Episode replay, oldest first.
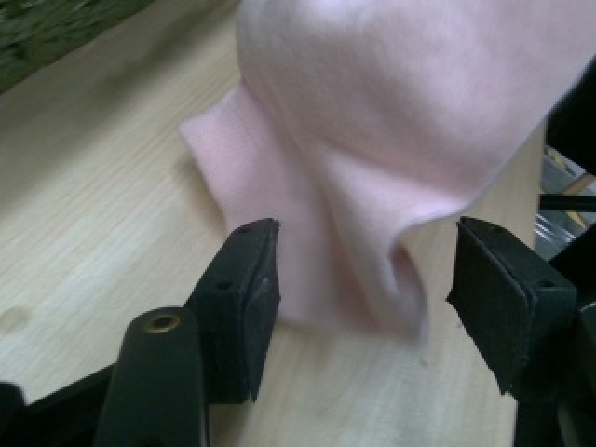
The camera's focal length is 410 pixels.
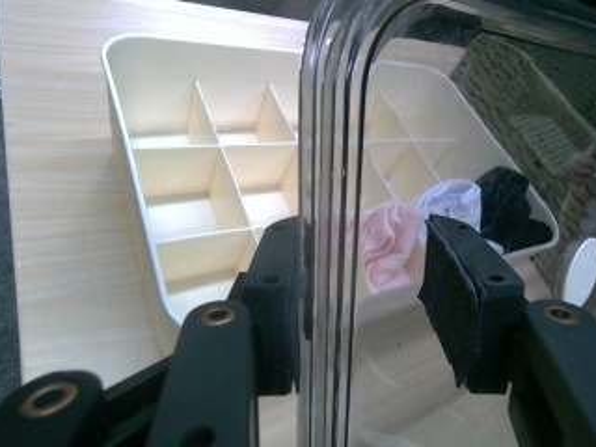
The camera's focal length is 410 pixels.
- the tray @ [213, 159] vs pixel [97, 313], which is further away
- The tray @ [213, 159]
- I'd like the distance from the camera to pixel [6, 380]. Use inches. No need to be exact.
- 29 inches
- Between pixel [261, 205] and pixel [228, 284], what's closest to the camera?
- Pixel [228, 284]
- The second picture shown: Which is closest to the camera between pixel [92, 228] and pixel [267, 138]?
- Pixel [92, 228]
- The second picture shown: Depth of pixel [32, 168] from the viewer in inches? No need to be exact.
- 10 inches
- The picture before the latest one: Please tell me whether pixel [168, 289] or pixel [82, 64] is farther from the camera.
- Pixel [82, 64]
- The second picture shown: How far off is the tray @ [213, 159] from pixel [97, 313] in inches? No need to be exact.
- 4 inches
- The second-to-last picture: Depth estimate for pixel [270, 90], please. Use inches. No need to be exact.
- 4 inches
